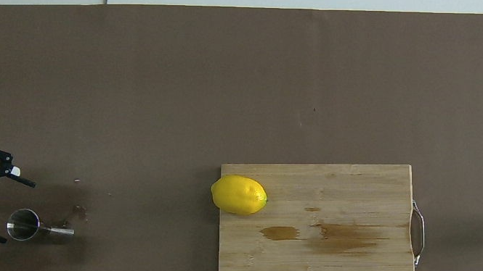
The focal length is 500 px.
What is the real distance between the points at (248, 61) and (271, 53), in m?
0.046
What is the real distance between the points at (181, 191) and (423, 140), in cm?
44.1
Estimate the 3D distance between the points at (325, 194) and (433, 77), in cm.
30.2
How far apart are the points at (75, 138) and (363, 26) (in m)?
0.562
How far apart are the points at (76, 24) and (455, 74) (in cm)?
71.1
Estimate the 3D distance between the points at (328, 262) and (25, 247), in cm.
52.2
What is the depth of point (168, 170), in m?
0.888
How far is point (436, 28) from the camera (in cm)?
93.1
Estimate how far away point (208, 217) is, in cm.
87.7
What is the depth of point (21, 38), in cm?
92.3
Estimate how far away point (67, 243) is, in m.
0.858
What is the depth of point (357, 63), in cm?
92.4
